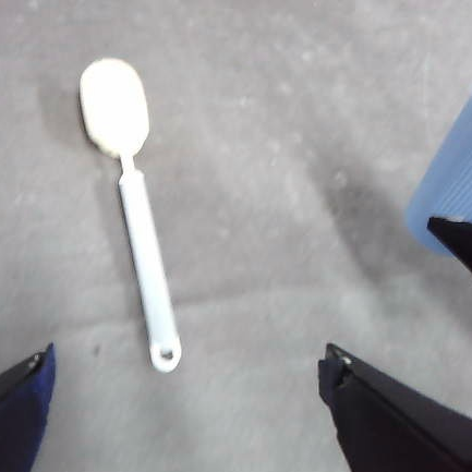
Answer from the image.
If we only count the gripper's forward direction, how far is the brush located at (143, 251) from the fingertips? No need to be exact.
That'd be 23 cm.
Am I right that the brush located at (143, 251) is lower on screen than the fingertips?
No.
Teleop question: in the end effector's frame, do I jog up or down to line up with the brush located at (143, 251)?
Shift down.
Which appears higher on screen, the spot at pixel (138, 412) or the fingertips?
In the frame, the fingertips appear higher than the spot at pixel (138, 412).
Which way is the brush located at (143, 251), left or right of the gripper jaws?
Left, I think.
